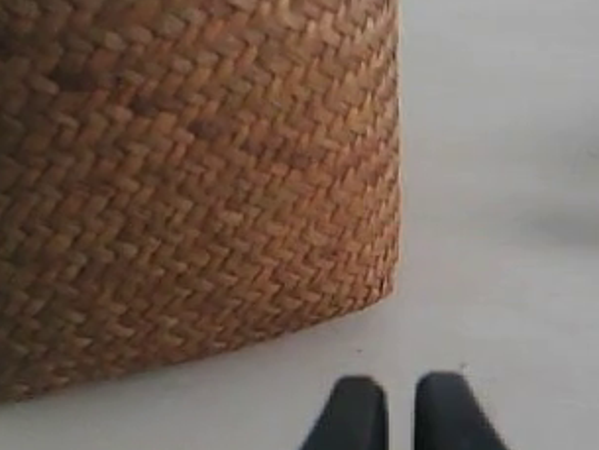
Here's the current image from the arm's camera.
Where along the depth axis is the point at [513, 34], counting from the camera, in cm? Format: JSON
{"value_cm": 55.9}
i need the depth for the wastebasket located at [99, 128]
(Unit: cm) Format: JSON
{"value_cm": 27.5}
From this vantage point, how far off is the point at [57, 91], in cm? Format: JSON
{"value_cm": 26.4}
